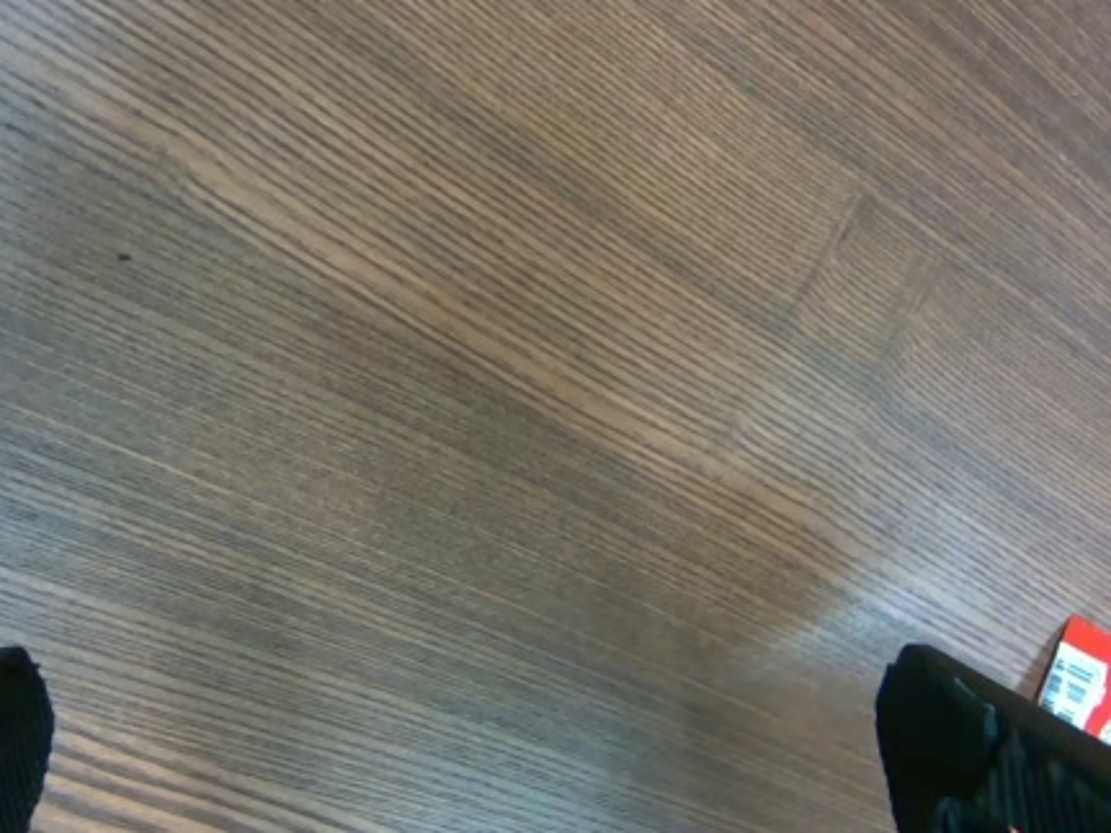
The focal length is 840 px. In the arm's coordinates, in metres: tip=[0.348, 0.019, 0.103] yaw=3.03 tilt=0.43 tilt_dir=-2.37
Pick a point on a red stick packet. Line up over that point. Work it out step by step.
Red stick packet: pixel (1104, 689)
Where the gripper would land: (332, 470)
Offset right in the picture ≈ 0.276 m
Offset up in the picture ≈ -0.096 m
Picture right, in the arm's axes = (cos(yaw), sin(yaw)) = (cos(3.03), sin(3.03)) = (-0.994, 0.111)
Picture up, in the arm's axes = (-sin(yaw), cos(yaw)) = (-0.111, -0.994)
Move = offset right × picture right + offset up × picture up = 0.276 × (-0.994, 0.111) + (-0.096) × (-0.111, -0.994) = (-0.264, 0.126) m
New position = tip + move = (0.348, 0.019) + (-0.264, 0.126) = (0.084, 0.145) m
Distance to move = √((-0.264)² + 0.126²) = 0.293 m
Lined up before the move (within 0.02 m)? 0.293 ≥ 0.02, so no
